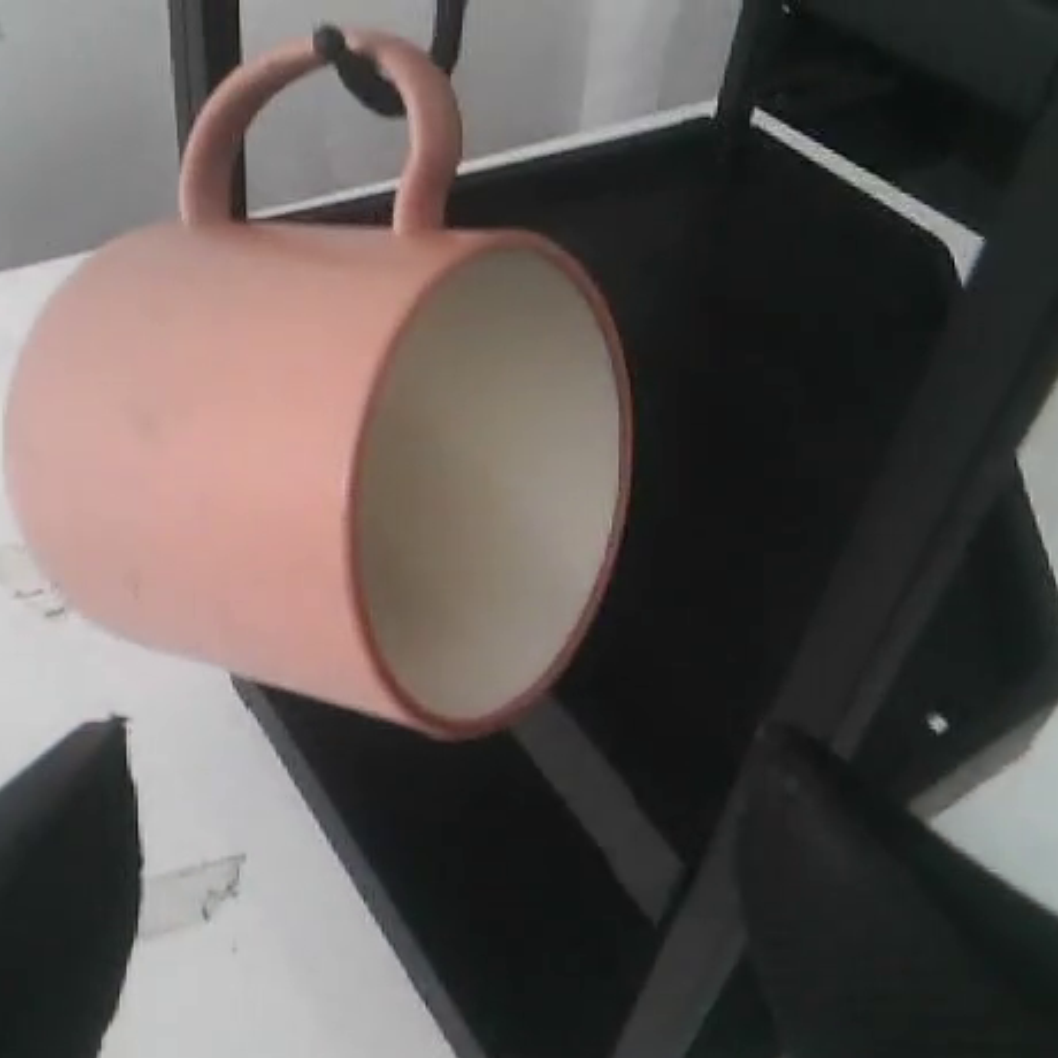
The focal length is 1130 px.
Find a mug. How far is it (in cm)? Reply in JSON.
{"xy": [323, 458], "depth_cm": 16.2}
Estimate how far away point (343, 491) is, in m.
0.159
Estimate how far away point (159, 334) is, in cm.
18.9
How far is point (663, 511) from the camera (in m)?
0.270
